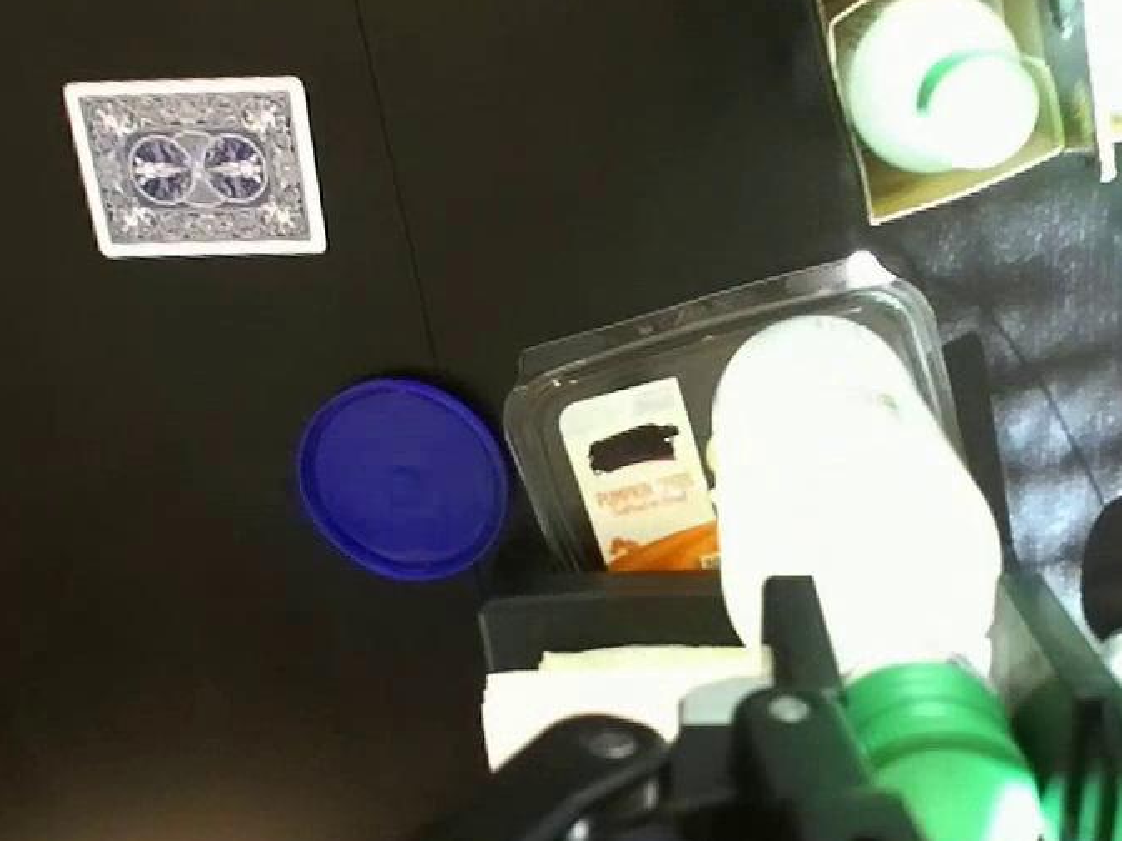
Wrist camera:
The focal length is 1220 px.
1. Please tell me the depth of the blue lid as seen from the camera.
50.2 centimetres
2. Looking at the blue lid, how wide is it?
8.8 centimetres
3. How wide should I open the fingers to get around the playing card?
9.0 centimetres
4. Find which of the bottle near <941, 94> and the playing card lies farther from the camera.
The playing card
